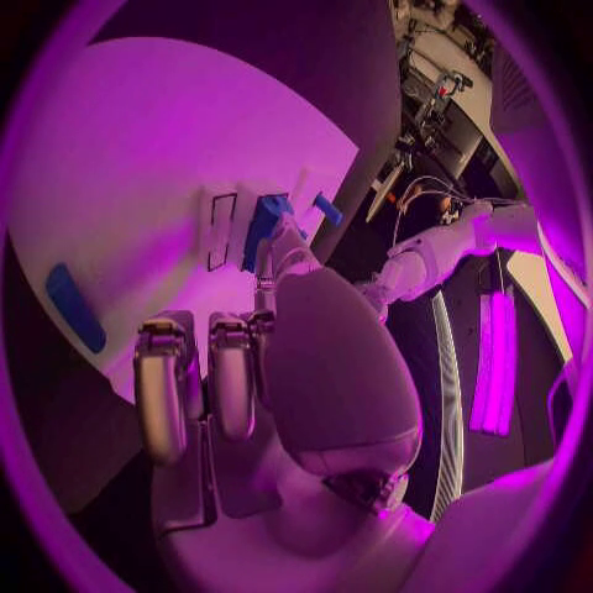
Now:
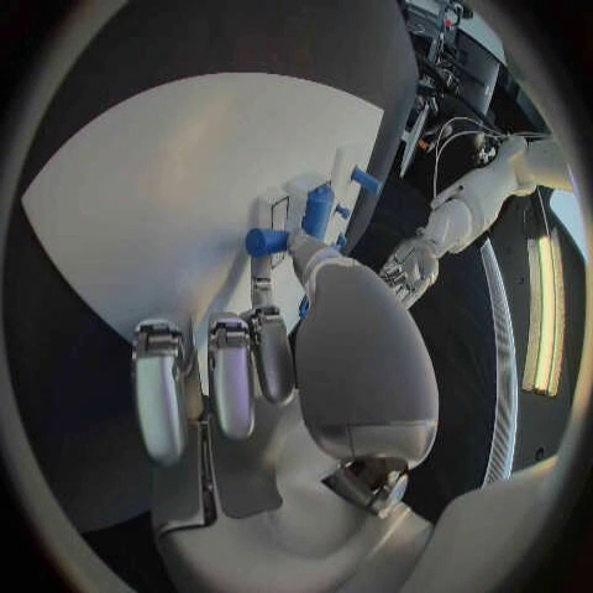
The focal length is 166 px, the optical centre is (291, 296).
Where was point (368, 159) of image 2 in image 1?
[335, 191]
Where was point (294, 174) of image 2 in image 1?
[250, 176]
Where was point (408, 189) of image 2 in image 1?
[370, 235]
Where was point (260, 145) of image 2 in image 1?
[215, 130]
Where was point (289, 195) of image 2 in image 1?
[237, 193]
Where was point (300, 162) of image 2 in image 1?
[259, 165]
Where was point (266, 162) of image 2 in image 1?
[219, 151]
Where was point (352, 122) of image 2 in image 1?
[324, 147]
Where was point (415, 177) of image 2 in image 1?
[379, 225]
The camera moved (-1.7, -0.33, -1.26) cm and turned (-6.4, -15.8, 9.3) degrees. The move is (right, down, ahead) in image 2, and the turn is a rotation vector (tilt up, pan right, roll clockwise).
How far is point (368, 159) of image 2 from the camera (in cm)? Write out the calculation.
Match in image 1: (335, 191)
Lens distortion: too large to triangulate
Estimated depth ≈ 25.8 cm
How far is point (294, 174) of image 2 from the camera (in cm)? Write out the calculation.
Match in image 1: (250, 176)
Lens distortion: too large to triangulate
Estimated depth ≈ 13.0 cm
